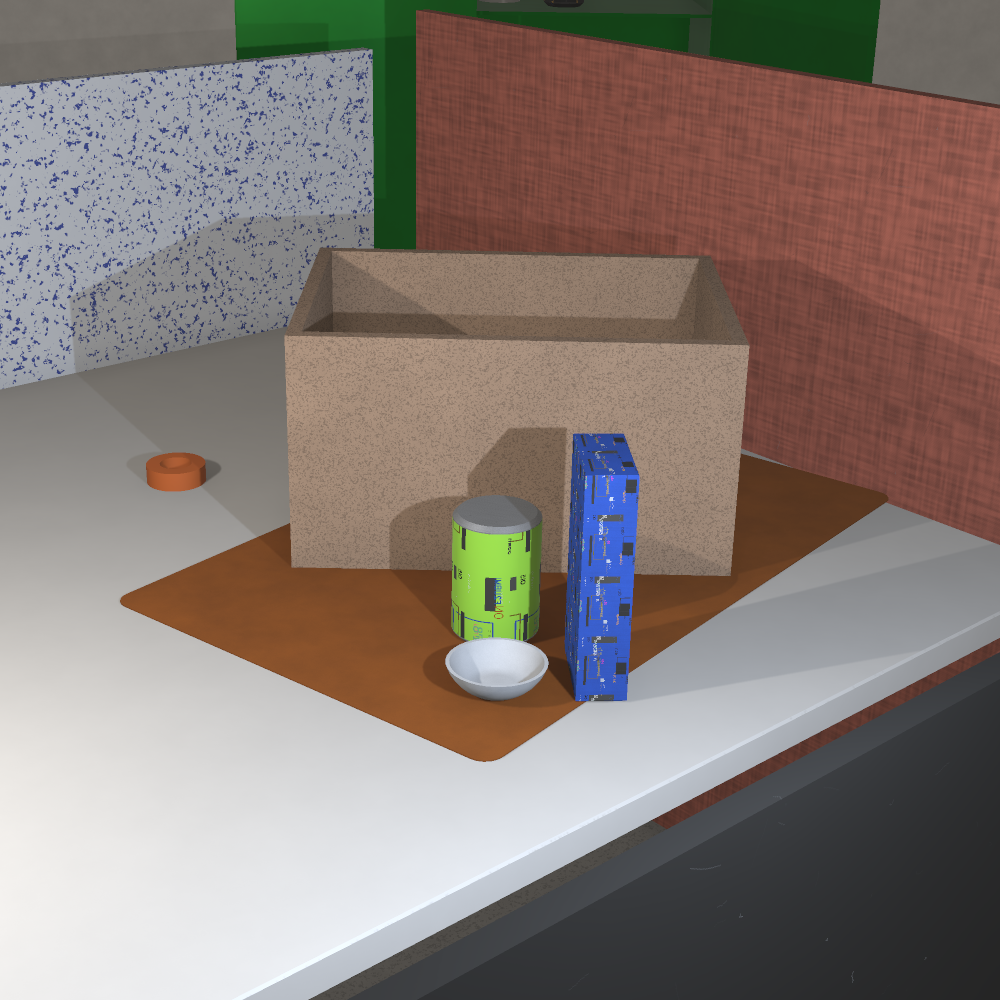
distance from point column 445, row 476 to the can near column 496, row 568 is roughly sixteen centimetres
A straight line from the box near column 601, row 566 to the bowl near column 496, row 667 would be fourteen centimetres long.
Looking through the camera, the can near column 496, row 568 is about one hundred thirty-six centimetres away.
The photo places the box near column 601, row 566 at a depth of one hundred twenty-seven centimetres.
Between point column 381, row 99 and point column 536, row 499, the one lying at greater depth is point column 381, row 99.
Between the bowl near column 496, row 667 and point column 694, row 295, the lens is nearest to the bowl near column 496, row 667.
